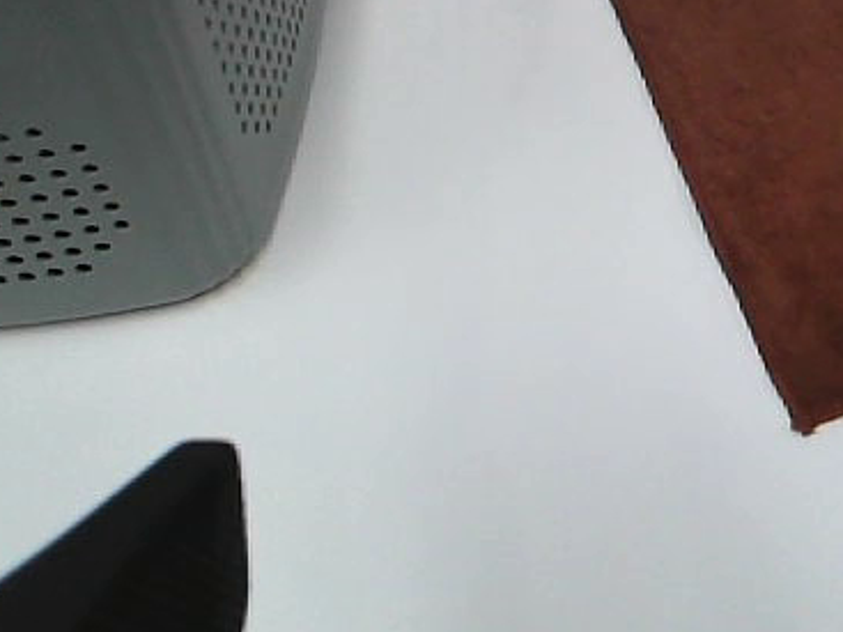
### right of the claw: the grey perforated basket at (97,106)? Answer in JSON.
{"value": false}

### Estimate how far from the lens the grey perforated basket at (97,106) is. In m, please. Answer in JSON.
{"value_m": 0.365}

